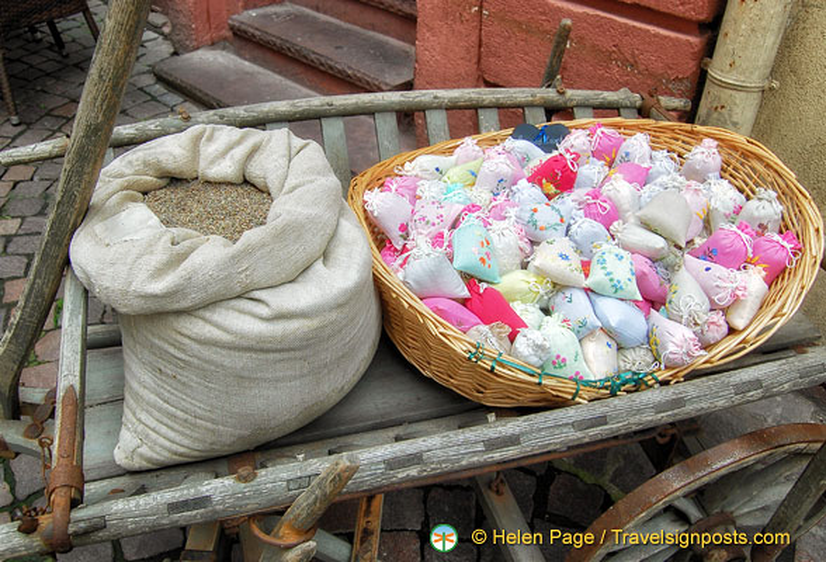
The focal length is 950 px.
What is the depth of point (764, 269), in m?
1.601
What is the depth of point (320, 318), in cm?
131.7
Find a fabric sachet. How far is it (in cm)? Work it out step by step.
Position in the image: (726, 246)
Opposite edges: (690, 255), (753, 236)
Apparent span = √((753 − 690)² + (255 − 236)²) = 66 px
Actual span ≈ 11.2 cm
Distance from the camera = focal length × actual span ÷ apparent span = 950 × 11.2 ÷ 66 = 161.2 cm
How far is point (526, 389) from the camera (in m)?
1.404
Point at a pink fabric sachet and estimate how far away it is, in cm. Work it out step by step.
Position in the image: (493, 308)
Opposite edges: (468, 287), (519, 329)
Apparent span = √((519 − 468)² + (329 − 287)²) = 66 px
Actual span ≈ 10.4 cm
Distance from the camera = focal length × actual span ÷ apparent span = 950 × 10.4 ÷ 66 = 149.7 cm
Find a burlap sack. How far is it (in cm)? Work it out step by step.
Position in the image: (228, 295)
Opposite edges: (225, 453), (233, 129)
Apparent span = √((233 − 225)² + (453 − 129)²) = 324 px
Actual span ≈ 45.2 cm
Distance from the camera = focal length × actual span ÷ apparent span = 950 × 45.2 ÷ 324 = 132.5 cm
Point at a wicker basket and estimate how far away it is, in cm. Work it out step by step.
Position in the image: (517, 377)
Opposite edges: (387, 330), (816, 217)
Apparent span = √((816 − 387)² + (330 − 217)²) = 444 px
Actual span ≈ 70.2 cm
Distance from the camera = focal length × actual span ÷ apparent span = 950 × 70.2 ÷ 444 = 150.2 cm
